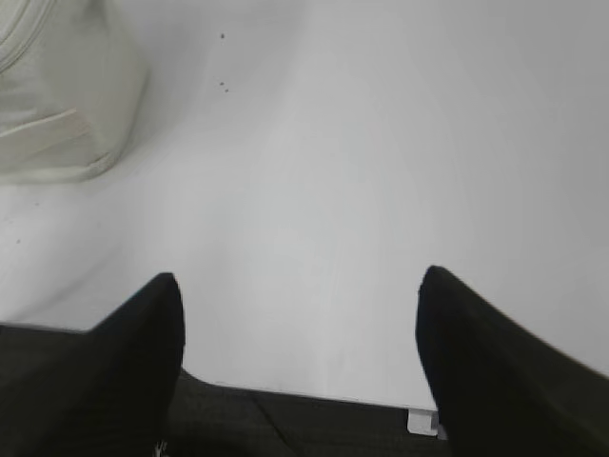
Operator: distance from fingertips to the zipper at pixel (20, 30)? (in inches) No need to be exact.
Robot: 9
Operator: Given the gripper's current pointing direction, how far ahead of the fingertips is the bag at pixel (72, 67)? (in inches) No need to be exact.
Robot: 8
Operator: Work out how far left or right the bag at pixel (72, 67) is from the claw. (in inches) No need to be exact. Use signs: + is right.
Robot: -6
